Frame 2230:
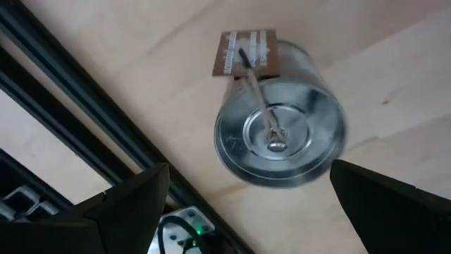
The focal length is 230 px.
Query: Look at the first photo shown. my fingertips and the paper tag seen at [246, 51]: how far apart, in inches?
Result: 2.5 in
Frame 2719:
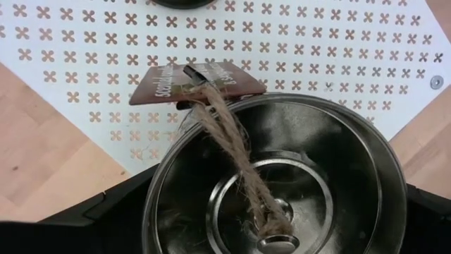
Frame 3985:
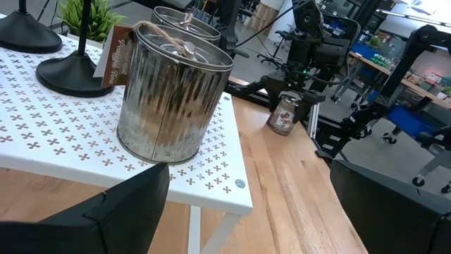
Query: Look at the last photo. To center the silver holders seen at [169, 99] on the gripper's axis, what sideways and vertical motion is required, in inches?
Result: 2.0 in left, then 0.9 in up
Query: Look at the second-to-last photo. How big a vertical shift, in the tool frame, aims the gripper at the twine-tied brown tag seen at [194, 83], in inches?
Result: 1.7 in up
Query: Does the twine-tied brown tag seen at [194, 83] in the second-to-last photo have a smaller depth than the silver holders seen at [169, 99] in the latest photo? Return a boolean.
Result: true
